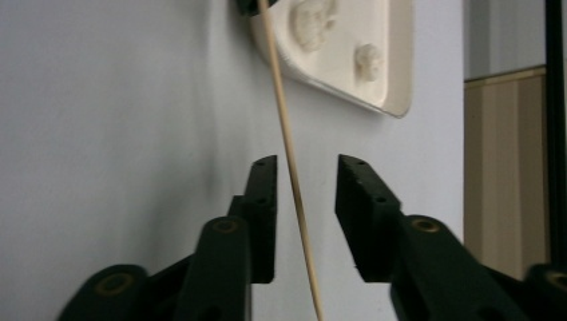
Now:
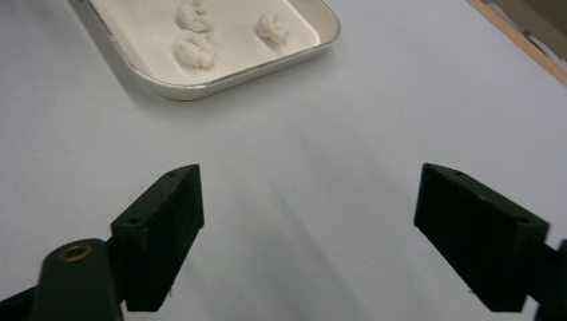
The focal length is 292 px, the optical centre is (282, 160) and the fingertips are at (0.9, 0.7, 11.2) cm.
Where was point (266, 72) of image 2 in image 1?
[338, 97]
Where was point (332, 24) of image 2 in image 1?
[404, 101]
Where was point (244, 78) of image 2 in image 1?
[323, 89]
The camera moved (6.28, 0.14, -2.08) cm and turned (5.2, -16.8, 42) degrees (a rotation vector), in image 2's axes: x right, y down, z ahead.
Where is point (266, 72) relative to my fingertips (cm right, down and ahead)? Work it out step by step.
Same point in image 1: (338, 97)
Lens distortion: small
Without the rotation = (338, 97) rotated by (-5.2, 16.8, -42) degrees = (371, 65)
Shift in x = 371 - 266 = 105 px
Pixels from centre = 371 - 282 = 89 px
Depth = (focal length * move right - pixels from centre * move ahead) / shift = (292 * 6.28 - 89 * (-2.08)) / 105 = (1833.76 - (-185.12)) / 105 = 2018.88 / 105 = 19.2 cm
Right of the camera = (x - centre x) * depth / focal length = (266 - 282) * 19.2 / 292 = -1.1 cm
Down from the camera = (y - centre y) * depth / focal length = (72 - 160) * 19.2 / 292 = -5.8 cm
From the fingertips = (right, down, depth) - fingertips = (-1.1, -5.8, 19.2) - (0.9, 0.7, 11.2) = (-2.0, -6.5, 8.0) cm
Would the fingertips close on that exact spot? no
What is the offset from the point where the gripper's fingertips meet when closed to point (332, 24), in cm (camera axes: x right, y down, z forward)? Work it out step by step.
Same point in image 1: (404, 101)
Lens distortion: small
Without the rotation = (404, 101) rotated by (-5.2, 16.8, -42) degrees = (432, 13)
Shift in x = 432 - 332 = 100 px
Pixels from centre = 432 - 282 = 150 px
Depth = (focal length * move right - pixels from centre * move ahead) / shift = (292 * 6.28 - 150 * (-2.08)) / 100 = (1833.76 - (-312)) / 100 = 2145.76 / 100 = 21.5 cm
Right of the camera = (x - centre x) * depth / focal length = (332 - 282) * 21.5 / 292 = 3.7 cm
Down from the camera = (y - centre y) * depth / focal length = (24 - 160) * 21.5 / 292 = -10.0 cm
From the fingertips = (right, down, depth) - fingertips = (3.7, -10.0, 21.5) - (0.9, 0.7, 11.2) = (2.8, -10.7, 10.3) cm
Would the fingertips close on that exact spot? no
